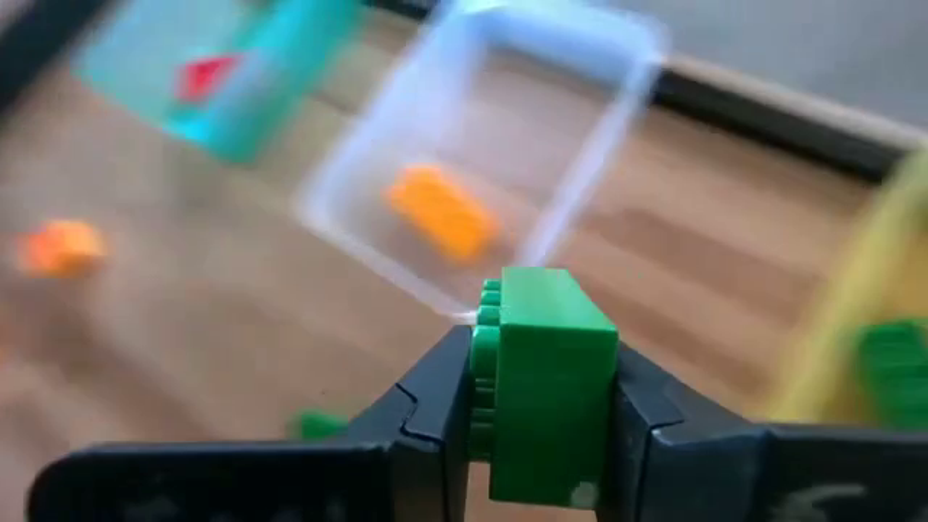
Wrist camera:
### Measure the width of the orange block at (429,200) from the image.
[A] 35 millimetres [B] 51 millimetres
[A] 35 millimetres

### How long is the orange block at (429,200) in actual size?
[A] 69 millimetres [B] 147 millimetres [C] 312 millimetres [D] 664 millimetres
[A] 69 millimetres

